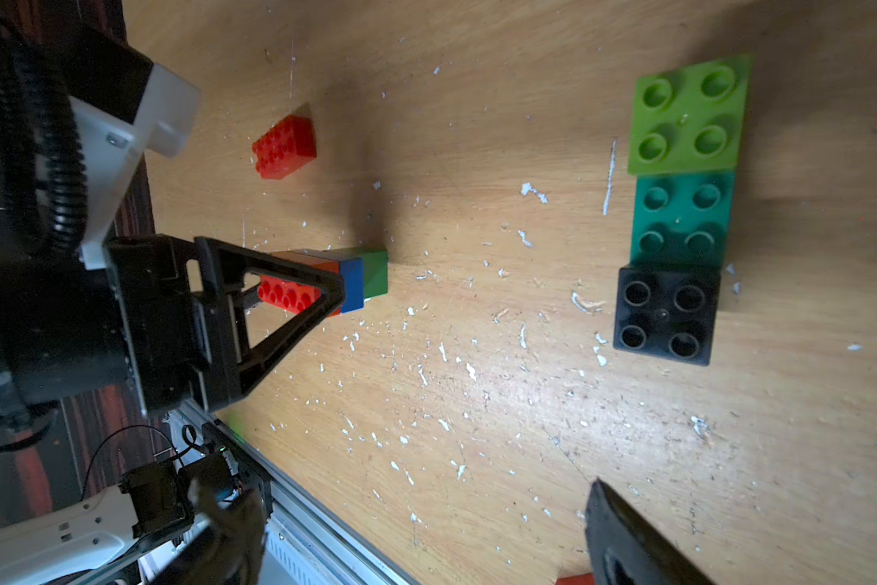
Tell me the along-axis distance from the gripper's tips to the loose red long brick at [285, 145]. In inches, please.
10.4 inches
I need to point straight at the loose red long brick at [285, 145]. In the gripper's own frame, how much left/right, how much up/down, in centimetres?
left by 11.3 centimetres, up by 5.8 centimetres
